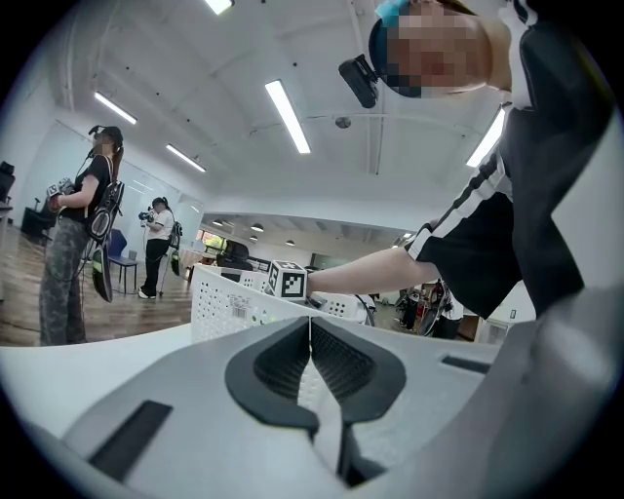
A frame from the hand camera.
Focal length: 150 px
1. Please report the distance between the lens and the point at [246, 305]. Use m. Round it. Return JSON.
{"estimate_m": 0.22}
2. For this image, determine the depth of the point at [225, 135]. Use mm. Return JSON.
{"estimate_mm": 2894}
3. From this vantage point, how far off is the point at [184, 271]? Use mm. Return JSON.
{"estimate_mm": 3711}
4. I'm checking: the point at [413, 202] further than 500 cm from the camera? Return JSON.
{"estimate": false}
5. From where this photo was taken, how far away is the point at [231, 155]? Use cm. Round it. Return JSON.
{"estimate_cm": 361}
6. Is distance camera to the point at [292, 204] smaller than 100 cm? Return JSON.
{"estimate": false}
